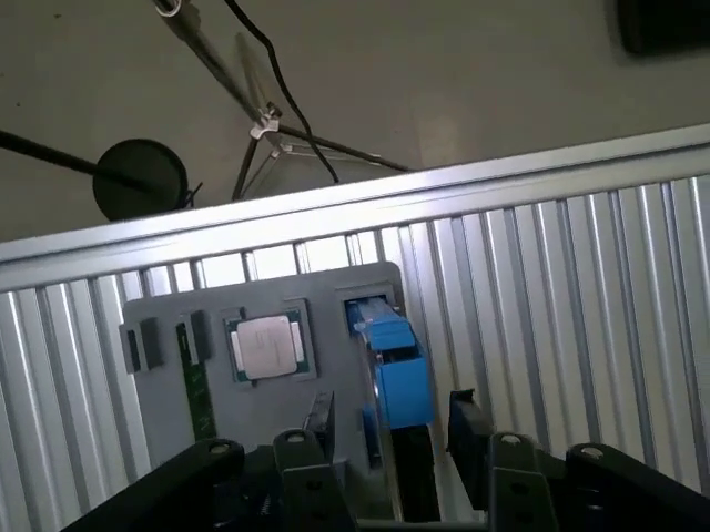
depth to point column 102, row 462: 32.6cm
depth to point column 572, row 249: 33.4cm
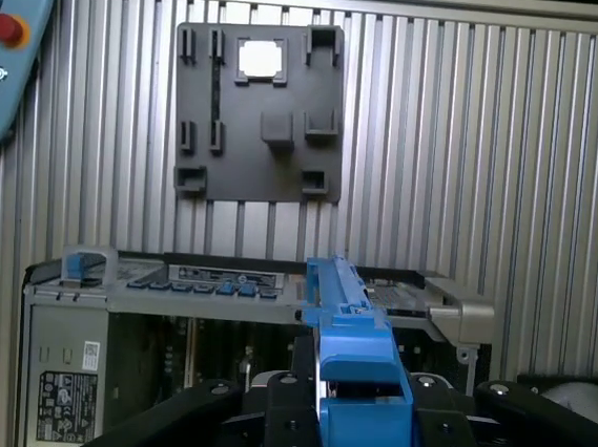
depth to point column 115, row 332: 38.0cm
depth to point column 553, row 137: 53.5cm
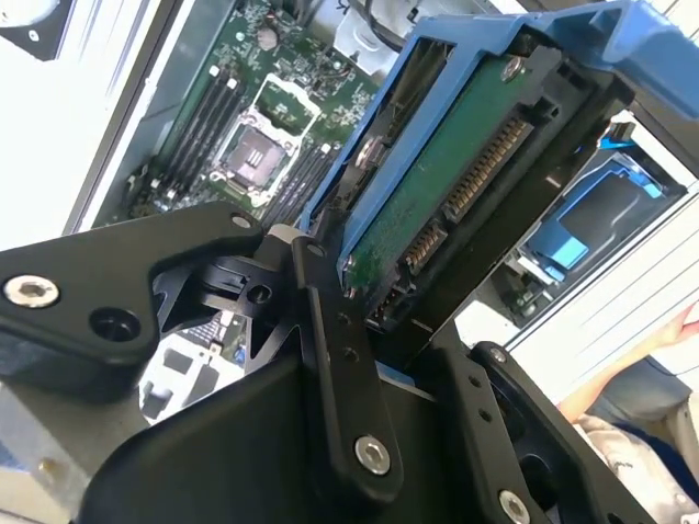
depth to point column 269, row 504: 6.0cm
depth to point column 414, row 115: 13.3cm
